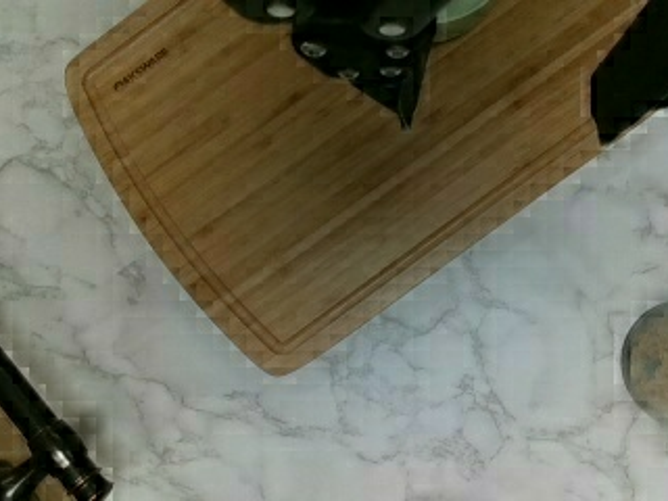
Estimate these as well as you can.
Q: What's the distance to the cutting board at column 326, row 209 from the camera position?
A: 488mm
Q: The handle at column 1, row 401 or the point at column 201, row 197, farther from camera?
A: the point at column 201, row 197
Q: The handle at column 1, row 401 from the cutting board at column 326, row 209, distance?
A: 249mm
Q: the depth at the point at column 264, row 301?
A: 487mm
